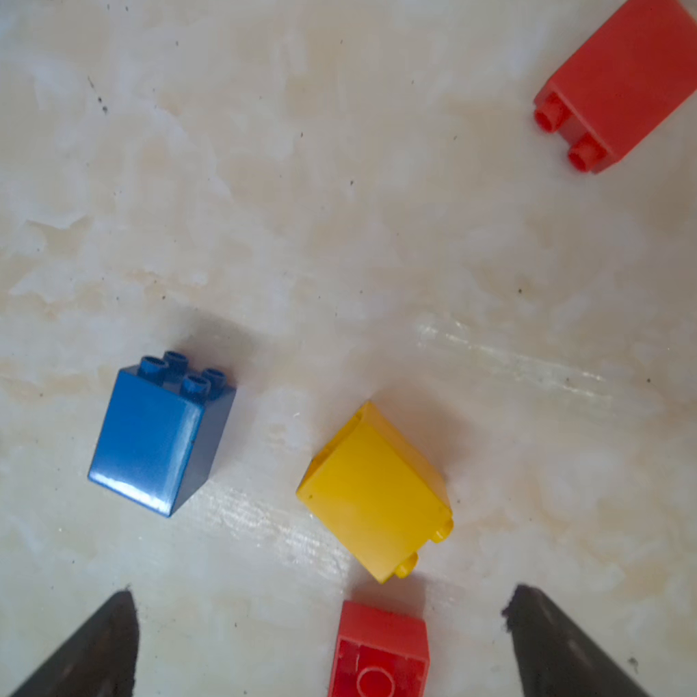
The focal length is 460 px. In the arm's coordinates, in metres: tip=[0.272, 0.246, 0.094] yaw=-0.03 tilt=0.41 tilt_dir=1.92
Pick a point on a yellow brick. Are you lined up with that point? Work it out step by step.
Yellow brick: at (375, 492)
Spot straight below the gripper: (344, 510)
Error right in the picture ≈ 0.010 m
Error up in the picture ≈ 0.006 m
Picture right, in the arm's axes = (cos(yaw), sin(yaw)) = (cos(-0.03), sin(-0.03)) = (1.000, -0.030)
Picture up, in the arm's axes = (-sin(yaw), cos(yaw)) = (0.030, 1.000)
Move = error right × picture right + error up × picture up = 0.010 × (1.000, -0.030) + 0.006 × (0.030, 1.000) = (0.010, 0.006) m
New position = tip + move = (0.272, 0.246) + (0.010, 0.006) = (0.282, 0.252) m
Distance to move = √(0.010² + 0.006²) = 0.012 m
Lined up (within 0.02 m)? 0.012 < 0.02, so yes
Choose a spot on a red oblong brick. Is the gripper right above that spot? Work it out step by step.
Red oblong brick: at (375, 693)
Spot straight below the gripper: (344, 510)
Error right in the picture ≈ 0.010 m
Error up in the picture ≈ -0.066 m
Picture right, in the arm's axes = (cos(yaw), sin(yaw)) = (cos(-0.03), sin(-0.03)) = (1.000, -0.030)
Picture up, in the arm's axes = (-sin(yaw), cos(yaw)) = (0.030, 1.000)
Move = error right × picture right + error up × picture up = 0.010 × (1.000, -0.030) + (-0.066) × (0.030, 1.000) = (0.008, -0.066) m
New position = tip + move = (0.272, 0.246) + (0.008, -0.066) = (0.280, 0.180) m
Distance to move = √(0.008² + (-0.066)²) = 0.066 m
Lined up (within 0.02 m)? 0.066 ≥ 0.02, so no
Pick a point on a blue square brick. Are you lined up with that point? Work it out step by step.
Blue square brick: at (163, 436)
Spot straight below the gripper: (344, 510)
Error right in the picture ≈ -0.060 m
Error up in the picture ≈ 0.020 m
Picture right, in the arm's axes = (cos(yaw), sin(yaw)) = (cos(-0.03), sin(-0.03)) = (1.000, -0.030)
Picture up, in the arm's axes = (-sin(yaw), cos(yaw)) = (0.030, 1.000)
Move = error right × picture right + error up × picture up = -0.060 × (1.000, -0.030) + 0.020 × (0.030, 1.000) = (-0.059, 0.022) m
New position = tip + move = (0.272, 0.246) + (-0.059, 0.022) = (0.213, 0.268) m
Distance to move = √((-0.059)² + 0.022²) = 0.063 m
Lined up (within 0.02 m)? 0.063 ≥ 0.02, so no
